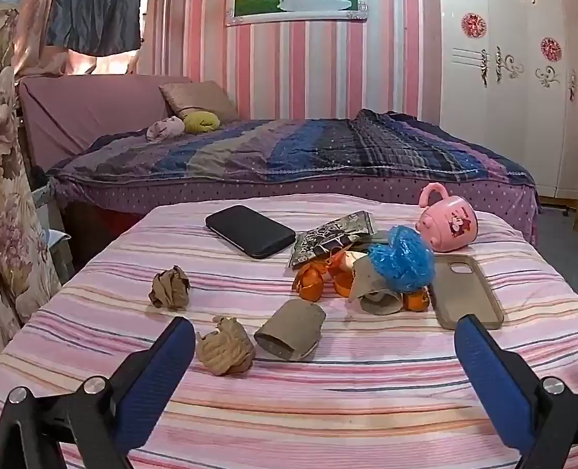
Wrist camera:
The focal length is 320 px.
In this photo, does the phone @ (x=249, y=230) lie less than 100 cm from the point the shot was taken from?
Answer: Yes.
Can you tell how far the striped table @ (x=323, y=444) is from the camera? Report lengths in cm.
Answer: 18.5 cm.
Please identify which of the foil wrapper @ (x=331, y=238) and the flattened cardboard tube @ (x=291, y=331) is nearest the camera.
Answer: The flattened cardboard tube.
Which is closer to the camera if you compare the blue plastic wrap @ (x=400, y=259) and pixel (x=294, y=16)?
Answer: The blue plastic wrap @ (x=400, y=259).
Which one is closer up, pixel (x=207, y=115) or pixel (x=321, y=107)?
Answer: Pixel (x=207, y=115).
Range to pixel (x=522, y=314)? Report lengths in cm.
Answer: 27.8 cm.
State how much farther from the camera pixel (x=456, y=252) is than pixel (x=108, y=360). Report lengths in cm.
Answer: 16.7 cm.
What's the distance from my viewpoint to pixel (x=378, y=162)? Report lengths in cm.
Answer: 100.8 cm.
